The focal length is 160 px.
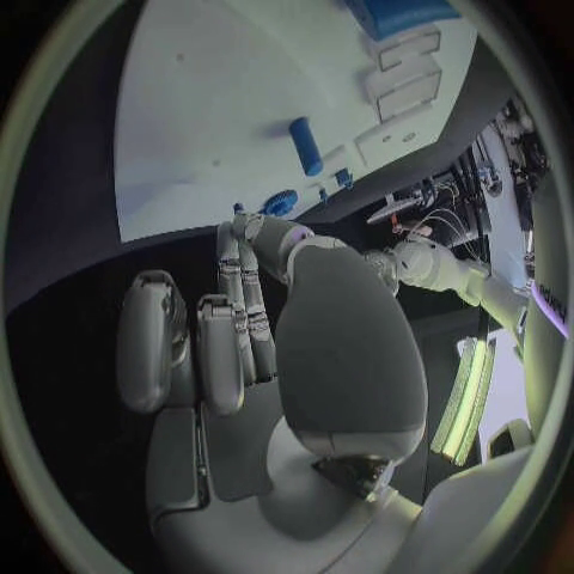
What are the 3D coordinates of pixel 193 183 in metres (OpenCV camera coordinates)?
(-0.089, -0.082, 0.134)

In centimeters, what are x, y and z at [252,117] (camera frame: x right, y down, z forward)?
(-2.2, -10.0, 9.4)

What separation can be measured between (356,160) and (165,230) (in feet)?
0.975

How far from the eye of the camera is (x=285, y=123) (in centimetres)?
11.0

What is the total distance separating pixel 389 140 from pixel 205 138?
0.232 m

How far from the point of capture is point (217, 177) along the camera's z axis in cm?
14.6

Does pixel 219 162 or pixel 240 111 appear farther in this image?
pixel 219 162

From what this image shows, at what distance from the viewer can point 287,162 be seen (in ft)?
0.562

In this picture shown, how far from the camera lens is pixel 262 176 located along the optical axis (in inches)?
7.18

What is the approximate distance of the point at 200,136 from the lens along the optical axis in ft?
0.291

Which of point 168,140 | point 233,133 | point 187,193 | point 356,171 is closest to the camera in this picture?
point 168,140

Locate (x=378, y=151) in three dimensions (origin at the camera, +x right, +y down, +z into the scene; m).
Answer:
(0.149, -0.168, 0.192)

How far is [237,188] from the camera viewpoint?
0.603 feet

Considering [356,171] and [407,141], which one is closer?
[407,141]

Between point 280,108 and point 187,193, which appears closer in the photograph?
point 280,108

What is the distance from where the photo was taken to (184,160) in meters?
0.101

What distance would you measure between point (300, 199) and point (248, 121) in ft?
0.756

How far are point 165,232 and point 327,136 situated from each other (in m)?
0.234

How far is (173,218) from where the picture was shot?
0.172 m

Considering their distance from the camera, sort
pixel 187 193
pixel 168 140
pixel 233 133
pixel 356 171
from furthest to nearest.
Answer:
1. pixel 356 171
2. pixel 187 193
3. pixel 233 133
4. pixel 168 140

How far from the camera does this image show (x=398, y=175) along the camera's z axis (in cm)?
34.7

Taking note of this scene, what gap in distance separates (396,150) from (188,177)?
308 millimetres
